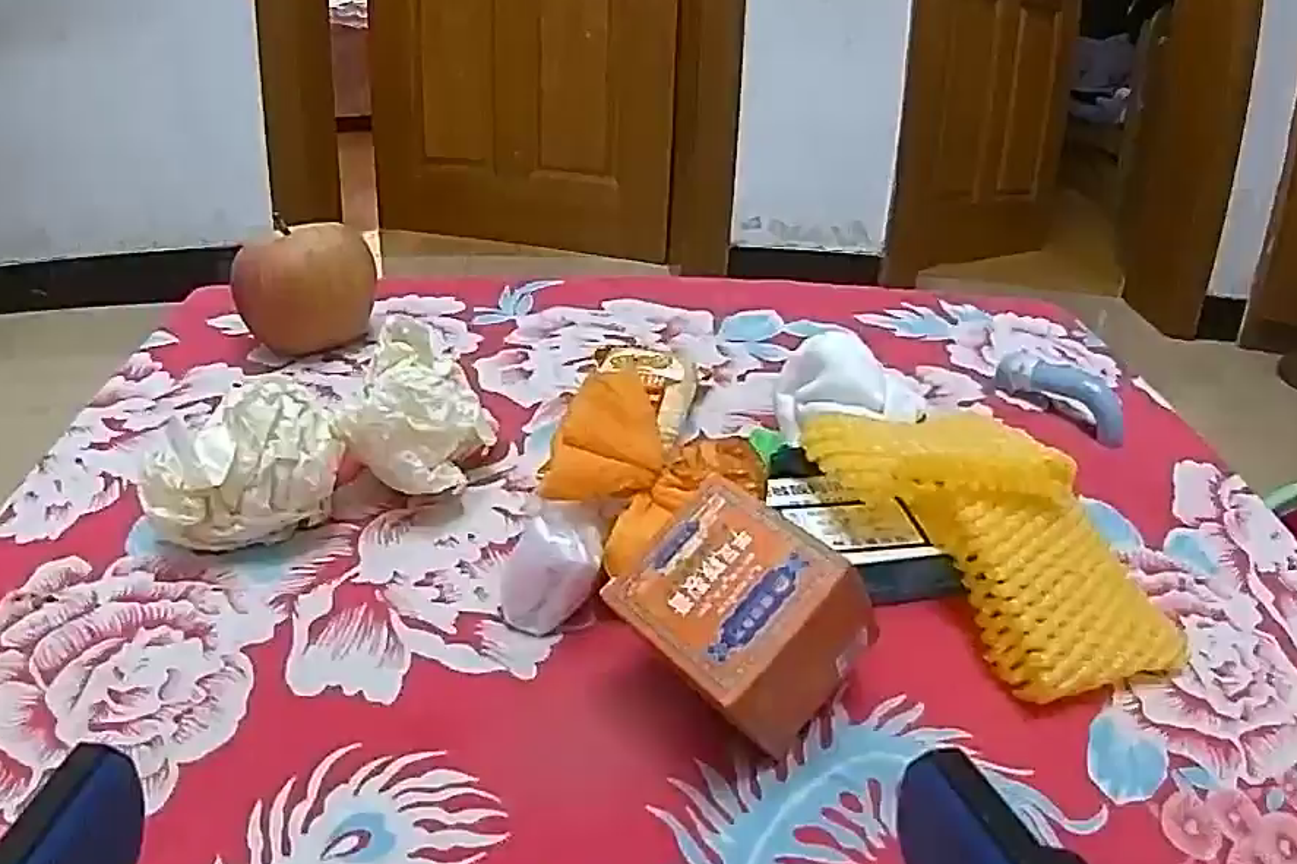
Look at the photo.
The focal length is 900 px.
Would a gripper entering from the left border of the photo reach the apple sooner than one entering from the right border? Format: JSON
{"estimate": "yes"}
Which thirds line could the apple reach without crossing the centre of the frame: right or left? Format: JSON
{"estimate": "left"}
